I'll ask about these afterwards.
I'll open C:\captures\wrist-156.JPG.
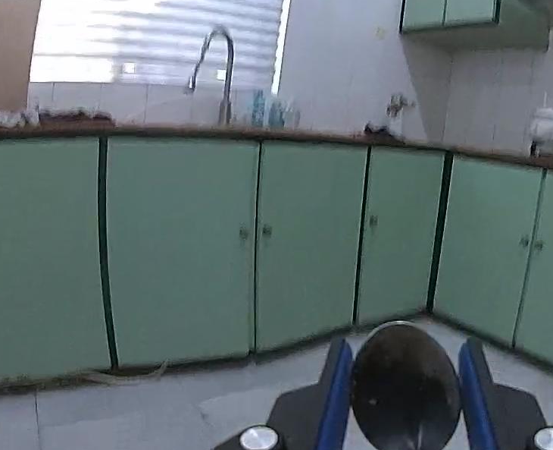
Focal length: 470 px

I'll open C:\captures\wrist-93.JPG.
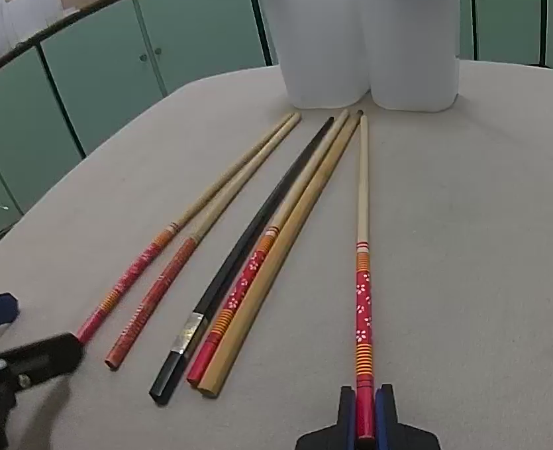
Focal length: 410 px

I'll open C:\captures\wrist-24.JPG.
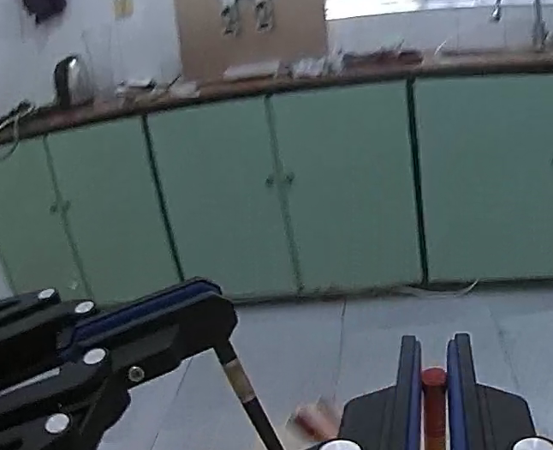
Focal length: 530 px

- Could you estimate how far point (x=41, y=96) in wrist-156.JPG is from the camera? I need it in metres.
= 1.59
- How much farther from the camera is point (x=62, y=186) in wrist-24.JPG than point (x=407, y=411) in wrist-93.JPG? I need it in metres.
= 1.75
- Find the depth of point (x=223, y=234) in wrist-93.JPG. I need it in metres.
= 0.22
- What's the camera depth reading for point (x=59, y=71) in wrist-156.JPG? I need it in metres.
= 1.60
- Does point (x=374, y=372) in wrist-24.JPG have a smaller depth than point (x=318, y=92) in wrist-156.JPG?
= Yes
